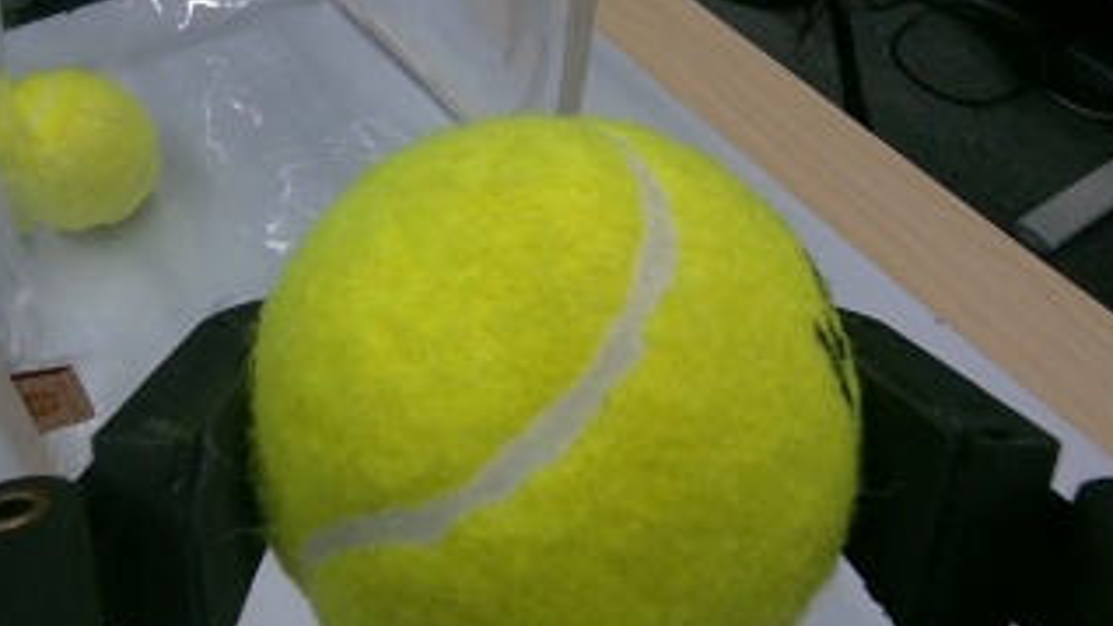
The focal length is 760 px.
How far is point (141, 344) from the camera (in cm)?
30.7
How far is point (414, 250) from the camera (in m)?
0.069
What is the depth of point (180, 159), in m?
0.365
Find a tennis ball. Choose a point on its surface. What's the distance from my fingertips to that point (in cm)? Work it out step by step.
Where the fingertips would meet: pixel (531, 347), depth ≈ 11.2 cm
Tennis ball: pixel (68, 131), depth ≈ 29.1 cm
Ahead = object depth - fingertip depth = 29.1 - 11.2 = 17.9 cm
Right of the fingertips ≈ -16.3 cm
Down from the fingertips ≈ -7.3 cm
Distance = sqrt(ahead^2 + right^2 + down^2) = sqrt(17.9^2 + (-16.3)^2 + (-7.3)^2) = 25.3 cm
